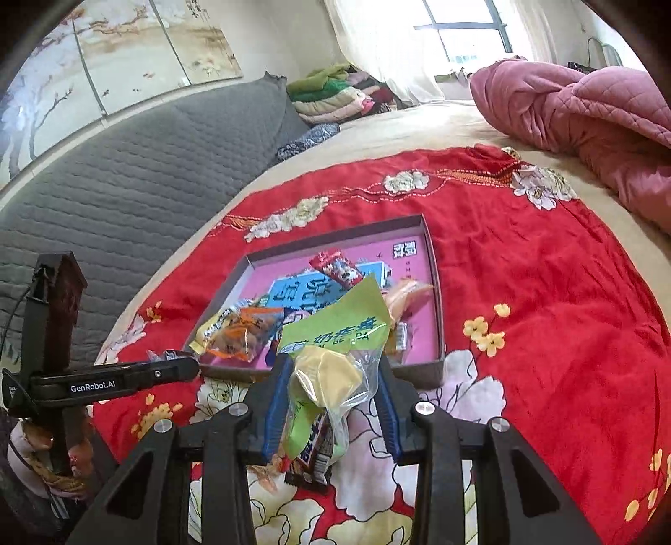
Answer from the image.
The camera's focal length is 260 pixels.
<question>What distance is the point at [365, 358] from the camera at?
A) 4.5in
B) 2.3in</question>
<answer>A</answer>
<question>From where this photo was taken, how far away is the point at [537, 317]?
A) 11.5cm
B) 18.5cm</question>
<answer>B</answer>
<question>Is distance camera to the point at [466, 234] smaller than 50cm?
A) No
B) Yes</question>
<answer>B</answer>
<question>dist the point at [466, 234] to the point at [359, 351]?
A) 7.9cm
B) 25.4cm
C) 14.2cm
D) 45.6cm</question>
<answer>B</answer>
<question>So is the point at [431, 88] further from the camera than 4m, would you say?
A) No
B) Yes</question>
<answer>A</answer>
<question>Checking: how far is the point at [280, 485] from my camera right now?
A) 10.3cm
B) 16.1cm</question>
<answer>B</answer>
